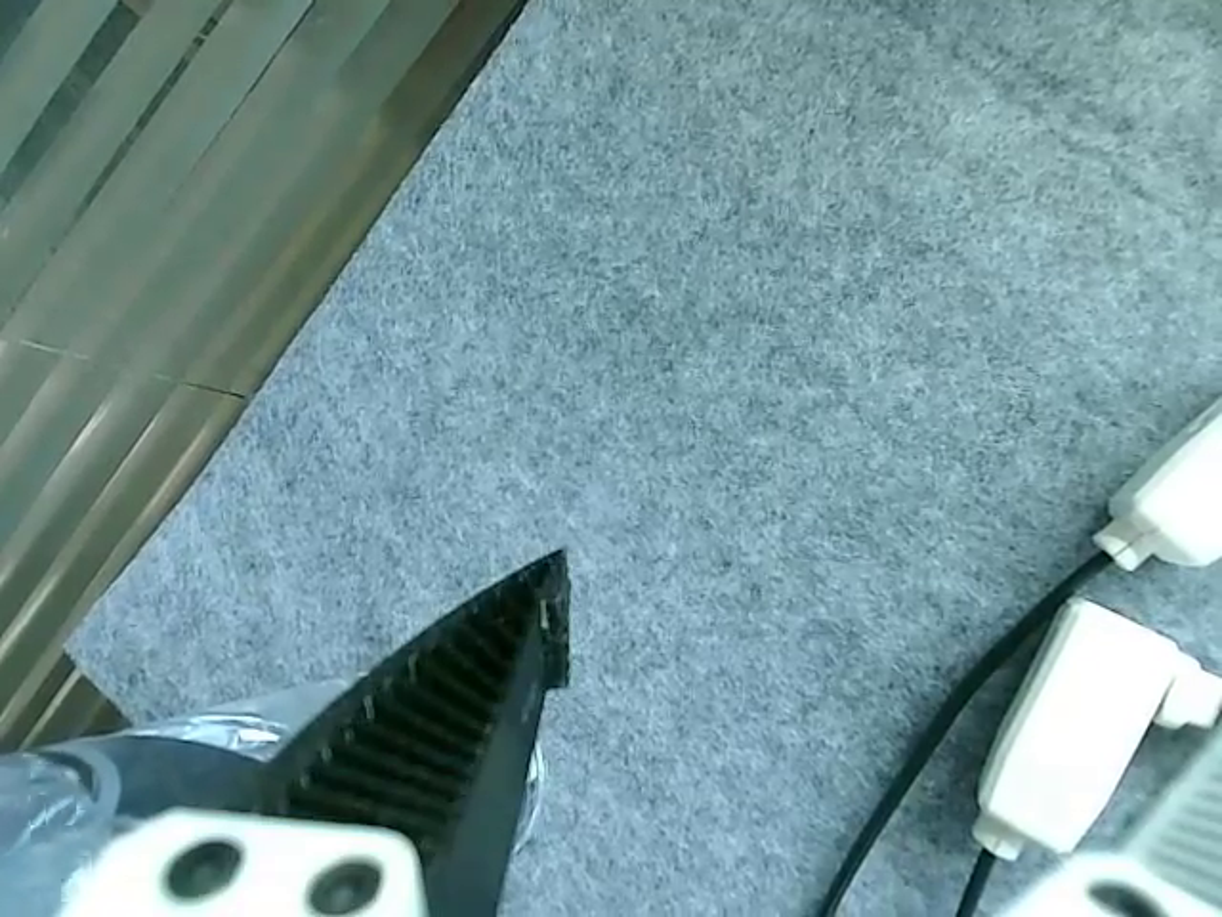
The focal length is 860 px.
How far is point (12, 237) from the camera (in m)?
0.27
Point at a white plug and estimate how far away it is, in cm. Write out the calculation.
Location: (1104, 677)
Edge pixels: (1045, 848), (1154, 633)
Apparent size = √((1154 - 1045)² + (848 - 633)²) = 241 px
Physical size ≈ 4.7 cm
Distance from the camera = focal length × physical size / apparent size = 860 × 4.7 / 241 = 16.8 cm
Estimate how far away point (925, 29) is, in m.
0.22
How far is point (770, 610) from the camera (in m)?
0.22
